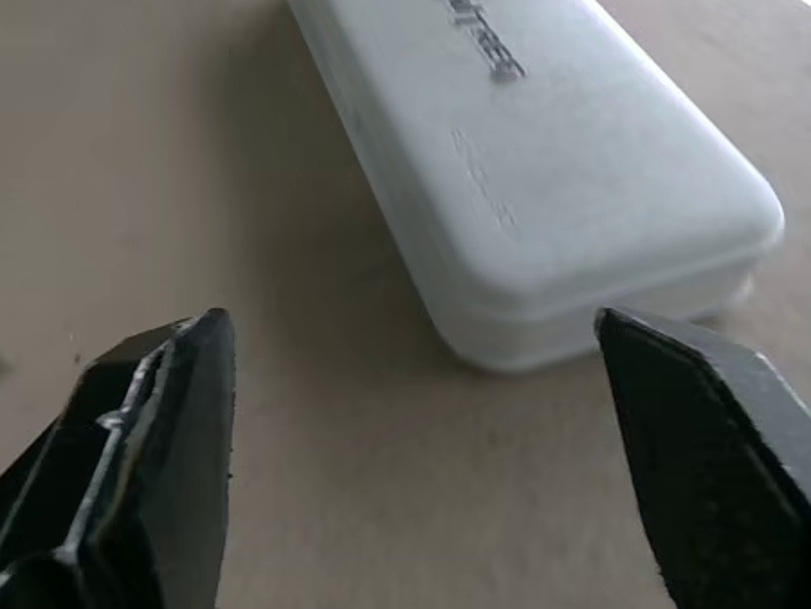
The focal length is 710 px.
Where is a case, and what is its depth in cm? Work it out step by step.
Position in the image: (525, 112)
Edge pixels: (365, 177), (644, 53)
Span in pixels = sqrt((644 - 365)^2 + (177 - 53)^2) = 305 px
Real span ≈ 8.4 cm
Distance = focal length * real span / span in pixels = 710 * 8.4 / 305 = 19.6 cm
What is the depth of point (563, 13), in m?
0.21
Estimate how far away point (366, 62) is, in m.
0.21
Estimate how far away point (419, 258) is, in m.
0.18
